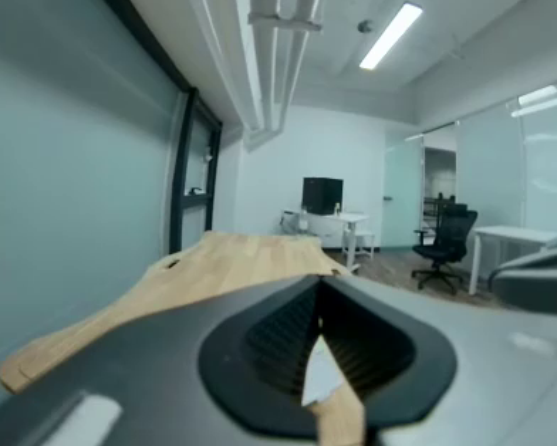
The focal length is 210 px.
(1) Depth reading at pixel (220, 183) (feet)? Format: JSON
Solution: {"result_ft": 8.4}
(2) What depth does the camera see pixel (411, 40) at (feet)? Format: JSON
Solution: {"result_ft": 6.9}
(3) Which is the more distant of pixel (473, 100) and pixel (498, 50)? Format: JSON
Solution: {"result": "pixel (473, 100)"}
(4) I want to know how far pixel (401, 53) is from the camera. [feet] Format: JSON
Solution: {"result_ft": 8.1}
(5) Estimate how far pixel (498, 50) lies from pixel (294, 219) in the physical scene. [feet] Format: JSON
Solution: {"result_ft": 13.5}
(6) In terms of depth, which comes first from the camera: pixel (294, 219) or pixel (313, 267)? Format: JSON
Solution: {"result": "pixel (313, 267)"}
(7) Distance, pixel (401, 53) to pixel (411, 40) (feet)? Format: JSON
Solution: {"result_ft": 1.2}
